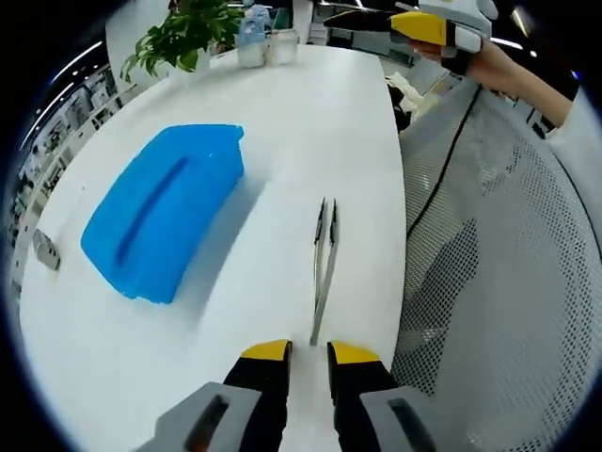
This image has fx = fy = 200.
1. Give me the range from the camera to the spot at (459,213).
0.146 metres
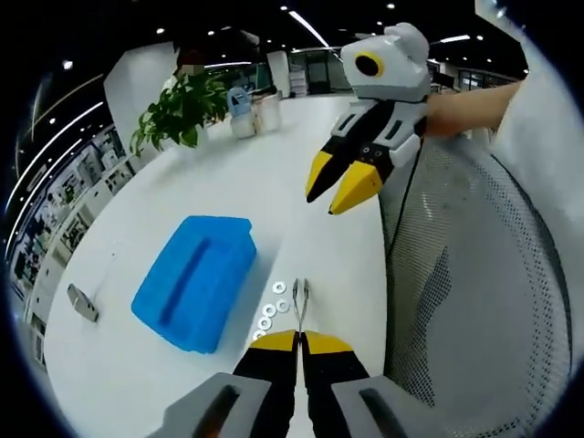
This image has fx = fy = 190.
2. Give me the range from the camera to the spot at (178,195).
0.416 metres
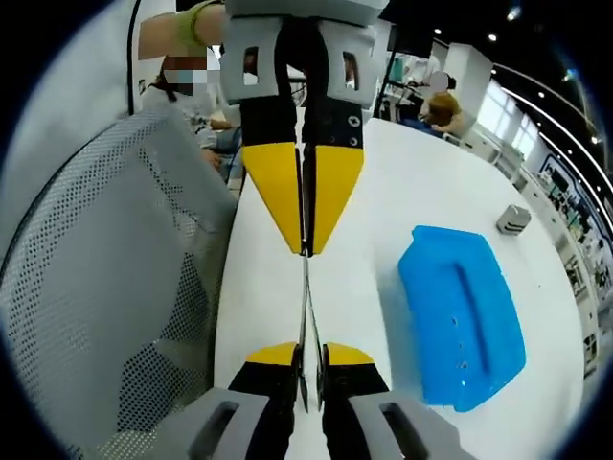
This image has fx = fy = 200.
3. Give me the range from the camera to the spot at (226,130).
0.761 metres
